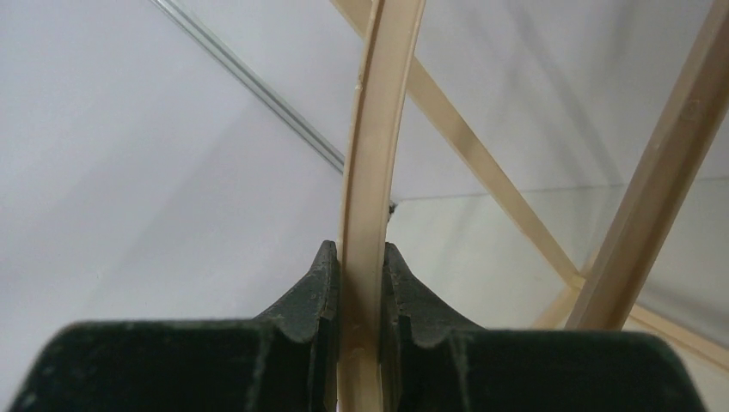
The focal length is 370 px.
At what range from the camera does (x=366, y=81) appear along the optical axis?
10.3 cm

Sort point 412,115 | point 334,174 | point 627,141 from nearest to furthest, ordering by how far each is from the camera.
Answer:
point 627,141 < point 412,115 < point 334,174

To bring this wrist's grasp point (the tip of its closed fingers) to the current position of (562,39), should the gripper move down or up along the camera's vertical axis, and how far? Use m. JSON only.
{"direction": "up", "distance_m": 0.212}

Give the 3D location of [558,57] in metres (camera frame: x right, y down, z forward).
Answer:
(0.233, -0.182, 0.450)

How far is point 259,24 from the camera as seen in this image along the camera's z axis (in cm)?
67.1

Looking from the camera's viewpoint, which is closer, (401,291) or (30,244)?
(401,291)

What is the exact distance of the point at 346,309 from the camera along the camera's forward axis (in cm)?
11.1

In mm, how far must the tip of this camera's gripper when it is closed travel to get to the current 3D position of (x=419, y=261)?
654

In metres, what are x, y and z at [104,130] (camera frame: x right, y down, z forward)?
(-0.499, -0.143, 0.695)

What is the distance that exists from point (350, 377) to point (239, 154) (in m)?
0.796

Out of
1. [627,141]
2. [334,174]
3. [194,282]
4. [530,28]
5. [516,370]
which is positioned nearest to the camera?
[516,370]

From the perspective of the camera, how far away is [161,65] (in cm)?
75.0

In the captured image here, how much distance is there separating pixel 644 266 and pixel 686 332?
1.218 ft

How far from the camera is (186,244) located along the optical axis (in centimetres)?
77.1

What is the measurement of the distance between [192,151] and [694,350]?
0.857 metres

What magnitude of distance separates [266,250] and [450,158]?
1.524ft

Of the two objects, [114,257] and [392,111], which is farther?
[114,257]

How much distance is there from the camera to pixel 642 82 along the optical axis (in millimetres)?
424

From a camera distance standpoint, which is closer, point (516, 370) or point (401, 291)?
point (516, 370)

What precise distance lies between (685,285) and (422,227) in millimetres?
492

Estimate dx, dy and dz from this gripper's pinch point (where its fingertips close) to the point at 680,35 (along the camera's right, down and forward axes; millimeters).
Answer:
(315, -188, 218)

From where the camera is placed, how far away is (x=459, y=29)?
487 millimetres

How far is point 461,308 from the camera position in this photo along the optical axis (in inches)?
24.92

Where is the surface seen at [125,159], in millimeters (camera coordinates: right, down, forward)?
(-471, -91, 713)

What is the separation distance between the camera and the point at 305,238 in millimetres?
924

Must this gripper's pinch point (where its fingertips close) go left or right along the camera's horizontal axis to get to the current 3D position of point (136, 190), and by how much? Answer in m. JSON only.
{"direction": "left", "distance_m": 0.452}

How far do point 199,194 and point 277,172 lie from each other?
7.19 inches
